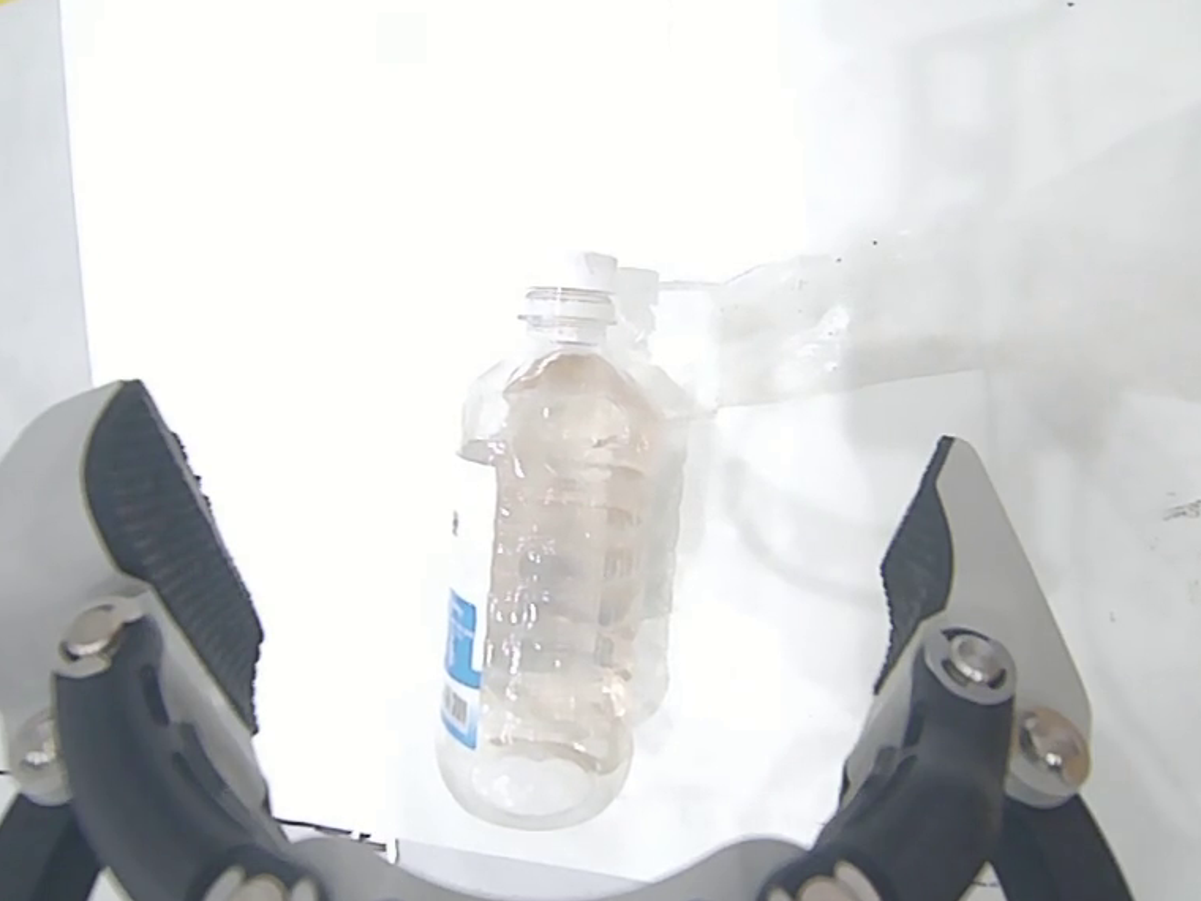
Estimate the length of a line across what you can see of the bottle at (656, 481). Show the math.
True span: about 15.4 cm
Opposite edges: (648, 271), (665, 698)
Span in pixels = sqrt((665 - 648)^2 + (698 - 271)^2) = 427 px
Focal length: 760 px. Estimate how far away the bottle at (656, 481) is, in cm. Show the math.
Depth = focal length * true span / span in pixels = 760 * 15.4 / 427 = 27.4 cm
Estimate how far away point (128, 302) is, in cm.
33.9
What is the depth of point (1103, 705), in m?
0.232
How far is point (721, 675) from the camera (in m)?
0.269
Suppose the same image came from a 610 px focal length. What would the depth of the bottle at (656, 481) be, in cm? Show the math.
Depth = focal length * true span / span in pixels = 610 * 15.4 / 427 = 22.0 cm
